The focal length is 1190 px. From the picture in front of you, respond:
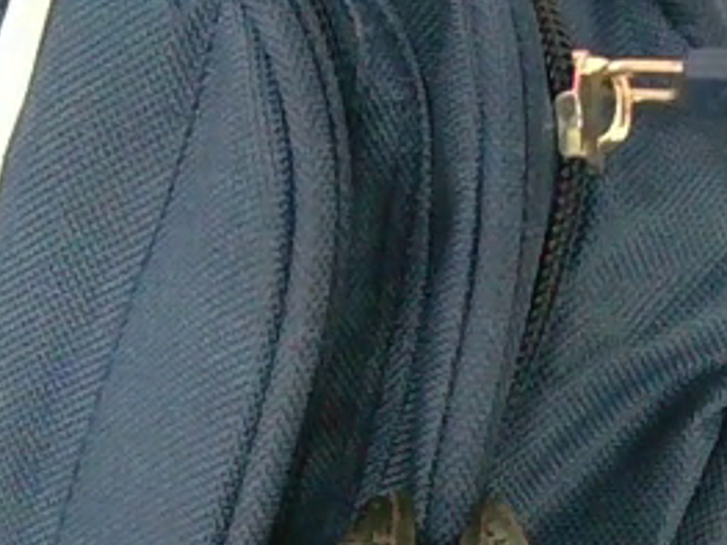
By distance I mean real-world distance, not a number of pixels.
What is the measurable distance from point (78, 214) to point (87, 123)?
1.1cm

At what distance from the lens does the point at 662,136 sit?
0.461ft

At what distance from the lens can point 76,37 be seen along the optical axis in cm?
14.6

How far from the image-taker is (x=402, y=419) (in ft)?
0.431

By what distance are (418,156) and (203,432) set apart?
0.039 metres

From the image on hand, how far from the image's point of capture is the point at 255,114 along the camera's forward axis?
13.2cm

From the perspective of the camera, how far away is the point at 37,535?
0.501ft

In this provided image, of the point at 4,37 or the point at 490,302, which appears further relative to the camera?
the point at 4,37

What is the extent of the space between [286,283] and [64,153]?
36 millimetres

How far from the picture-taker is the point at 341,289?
0.131 m

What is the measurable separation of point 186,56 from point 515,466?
0.196 feet

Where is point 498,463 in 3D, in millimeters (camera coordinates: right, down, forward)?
(16, 22, 135)

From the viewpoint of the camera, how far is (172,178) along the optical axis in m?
0.140

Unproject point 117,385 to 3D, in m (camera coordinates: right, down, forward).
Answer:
(-0.029, 0.014, 0.143)

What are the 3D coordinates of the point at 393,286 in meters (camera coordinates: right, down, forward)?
(0.004, 0.002, 0.134)

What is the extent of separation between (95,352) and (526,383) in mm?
52

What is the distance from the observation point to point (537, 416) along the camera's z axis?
0.446 feet

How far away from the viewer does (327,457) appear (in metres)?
0.134
